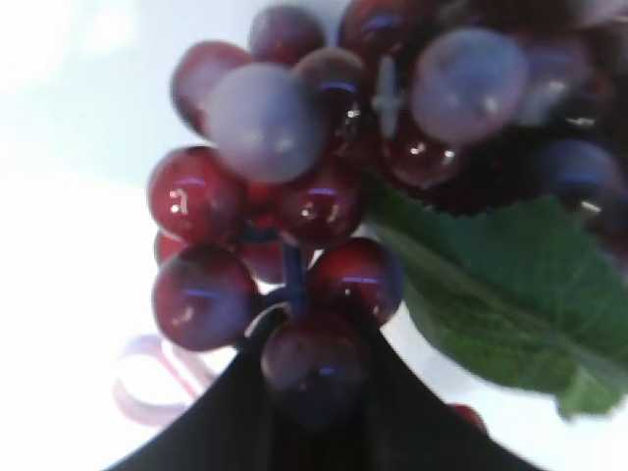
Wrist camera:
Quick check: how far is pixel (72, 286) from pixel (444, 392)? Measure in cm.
The vector from pixel (72, 286) to pixel (444, 392) has a length of 13.1 cm.
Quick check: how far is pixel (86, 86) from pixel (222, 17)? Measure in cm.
The vector from pixel (86, 86) to pixel (222, 17) has a length of 3.9 cm.
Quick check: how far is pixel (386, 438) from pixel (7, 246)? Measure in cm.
The vector from pixel (386, 438) to pixel (7, 246) has a length of 12.5 cm.
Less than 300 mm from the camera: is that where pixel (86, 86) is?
yes
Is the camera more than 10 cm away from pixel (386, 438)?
no
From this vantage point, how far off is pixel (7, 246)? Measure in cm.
Pixel (7, 246) sits 14.0 cm from the camera.
